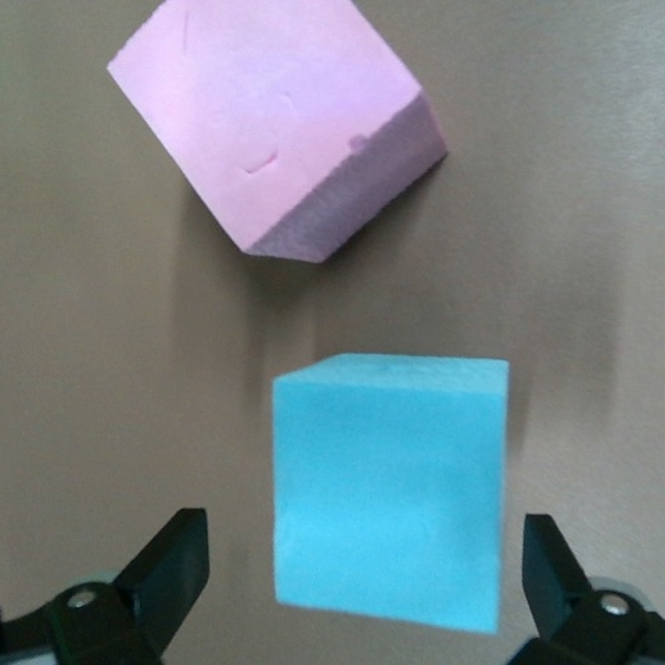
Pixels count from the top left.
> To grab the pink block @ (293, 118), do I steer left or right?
Left
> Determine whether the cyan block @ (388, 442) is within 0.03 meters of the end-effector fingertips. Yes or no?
No
